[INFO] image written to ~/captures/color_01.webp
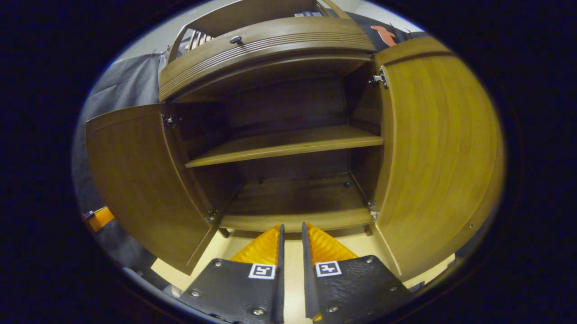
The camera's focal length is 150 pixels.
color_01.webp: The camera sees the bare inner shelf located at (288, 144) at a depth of three hundred thirty-five millimetres.
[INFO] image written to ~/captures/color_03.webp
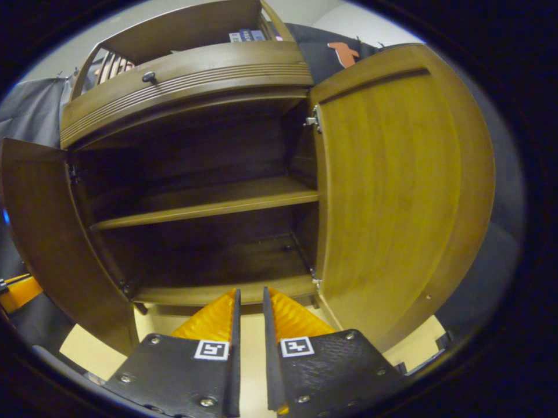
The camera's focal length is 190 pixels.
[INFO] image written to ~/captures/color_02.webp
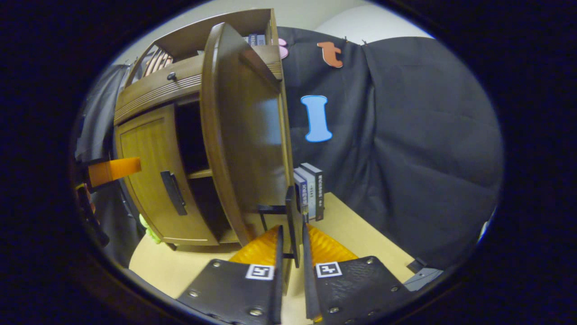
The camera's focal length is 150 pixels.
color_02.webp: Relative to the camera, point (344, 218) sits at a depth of six hundred seventy-eight millimetres.
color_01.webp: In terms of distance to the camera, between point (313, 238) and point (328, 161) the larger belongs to point (328, 161).
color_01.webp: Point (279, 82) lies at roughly four hundred ninety-one millimetres from the camera.
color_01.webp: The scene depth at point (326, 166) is six hundred ninety-nine millimetres.
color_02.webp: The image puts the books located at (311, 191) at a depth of six hundred forty-eight millimetres.
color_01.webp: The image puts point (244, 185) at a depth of seven hundred fifty-one millimetres.
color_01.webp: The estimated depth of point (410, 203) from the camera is one hundred ninety-nine millimetres.
